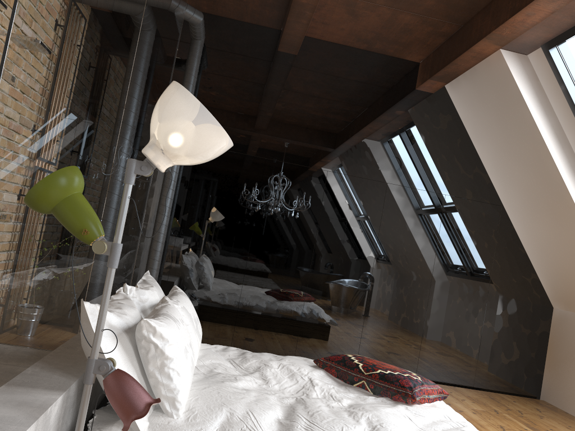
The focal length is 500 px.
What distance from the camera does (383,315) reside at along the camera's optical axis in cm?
526

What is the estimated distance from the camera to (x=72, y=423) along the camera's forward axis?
2012 mm

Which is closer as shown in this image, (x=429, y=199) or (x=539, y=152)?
(x=539, y=152)

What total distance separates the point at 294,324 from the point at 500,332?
89.4 inches

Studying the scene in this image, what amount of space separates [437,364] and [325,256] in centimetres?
168

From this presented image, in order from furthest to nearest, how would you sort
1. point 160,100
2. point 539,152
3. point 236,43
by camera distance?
point 236,43 → point 539,152 → point 160,100

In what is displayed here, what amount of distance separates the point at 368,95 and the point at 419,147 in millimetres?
792

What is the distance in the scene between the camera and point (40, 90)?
5.25 ft

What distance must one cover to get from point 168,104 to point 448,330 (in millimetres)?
4708

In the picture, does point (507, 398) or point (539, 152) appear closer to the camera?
point (539, 152)

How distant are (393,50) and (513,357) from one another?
355cm

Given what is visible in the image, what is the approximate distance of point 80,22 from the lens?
183cm

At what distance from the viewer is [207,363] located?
2862 millimetres

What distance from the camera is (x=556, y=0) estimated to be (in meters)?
3.30

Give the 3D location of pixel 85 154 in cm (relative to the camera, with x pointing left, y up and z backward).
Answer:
(89, 27, -219)

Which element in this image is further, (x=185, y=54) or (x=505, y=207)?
(x=505, y=207)

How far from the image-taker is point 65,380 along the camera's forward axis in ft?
6.29

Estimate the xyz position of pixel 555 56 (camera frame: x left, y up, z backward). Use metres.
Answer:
(-2.22, 1.32, -4.12)

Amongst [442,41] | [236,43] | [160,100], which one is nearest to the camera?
[160,100]

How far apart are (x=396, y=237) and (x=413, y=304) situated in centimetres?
74

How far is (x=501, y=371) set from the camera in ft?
17.7

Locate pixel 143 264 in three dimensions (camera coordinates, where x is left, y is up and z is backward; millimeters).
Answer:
(1435, -484, -4962)

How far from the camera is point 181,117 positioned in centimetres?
140
